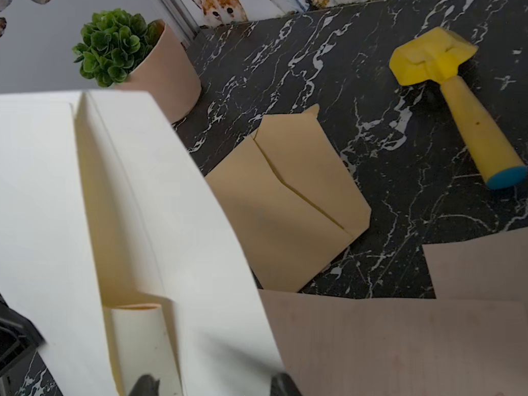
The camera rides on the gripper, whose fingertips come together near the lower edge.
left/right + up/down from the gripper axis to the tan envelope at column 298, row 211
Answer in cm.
Right by 8.6 cm / down by 8.9 cm.
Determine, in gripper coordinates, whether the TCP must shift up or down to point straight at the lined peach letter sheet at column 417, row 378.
Down.
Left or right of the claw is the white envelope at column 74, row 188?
Left.
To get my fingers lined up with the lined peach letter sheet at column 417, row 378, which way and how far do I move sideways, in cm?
Right by 13.8 cm.
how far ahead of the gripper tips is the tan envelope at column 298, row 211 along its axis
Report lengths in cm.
25.6 cm.
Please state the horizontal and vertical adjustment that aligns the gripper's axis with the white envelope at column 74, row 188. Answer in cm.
Left by 4.0 cm / up by 4.7 cm.
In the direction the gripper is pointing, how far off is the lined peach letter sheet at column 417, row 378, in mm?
96 mm.
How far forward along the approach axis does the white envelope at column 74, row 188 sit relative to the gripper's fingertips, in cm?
2.4 cm.
